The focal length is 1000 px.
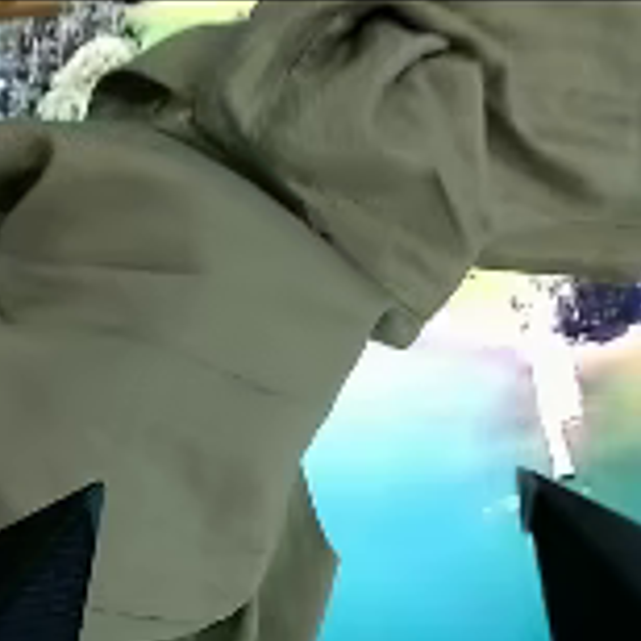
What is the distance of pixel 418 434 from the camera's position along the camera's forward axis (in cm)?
40.6

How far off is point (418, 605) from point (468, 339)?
11.2 centimetres

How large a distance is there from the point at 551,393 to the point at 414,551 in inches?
3.36

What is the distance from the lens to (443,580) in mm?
409

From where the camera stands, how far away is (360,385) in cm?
40.5

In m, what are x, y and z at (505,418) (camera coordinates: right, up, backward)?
(0.075, -0.040, -0.408)

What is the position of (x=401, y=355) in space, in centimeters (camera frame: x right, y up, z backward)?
(3.3, -1.4, -40.4)

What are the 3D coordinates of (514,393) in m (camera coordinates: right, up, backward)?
(0.078, -0.030, -0.408)

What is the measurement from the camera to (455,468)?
1.338 feet

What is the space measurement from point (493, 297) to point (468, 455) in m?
0.065

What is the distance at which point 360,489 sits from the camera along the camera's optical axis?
0.407 metres

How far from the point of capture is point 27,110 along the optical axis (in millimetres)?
407

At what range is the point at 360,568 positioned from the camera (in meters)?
0.408

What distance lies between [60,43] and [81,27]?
0.011 metres

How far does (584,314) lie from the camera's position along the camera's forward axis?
40.8cm

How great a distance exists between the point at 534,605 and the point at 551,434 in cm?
7.1

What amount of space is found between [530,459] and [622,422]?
0.135ft

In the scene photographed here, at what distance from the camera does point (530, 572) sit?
40.8 cm
